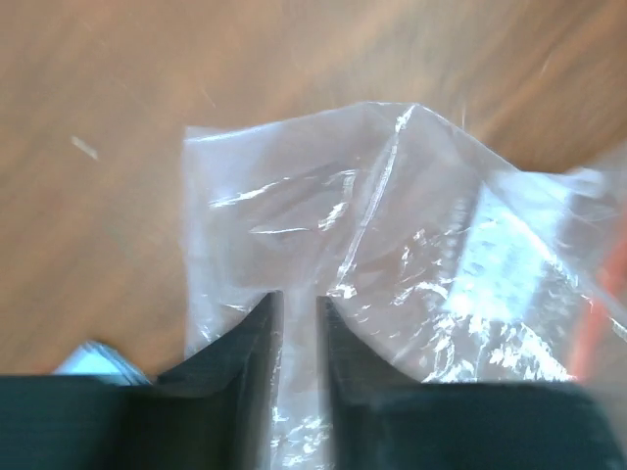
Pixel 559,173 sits 24.6 cm from the camera.
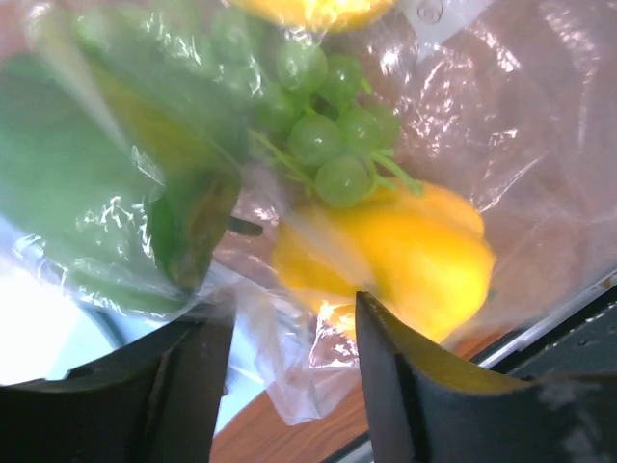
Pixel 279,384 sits 26.3 cm from the camera.
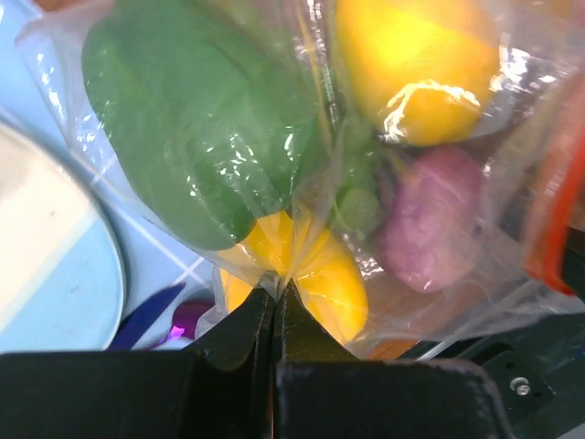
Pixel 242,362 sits 6.3 cm from the camera.
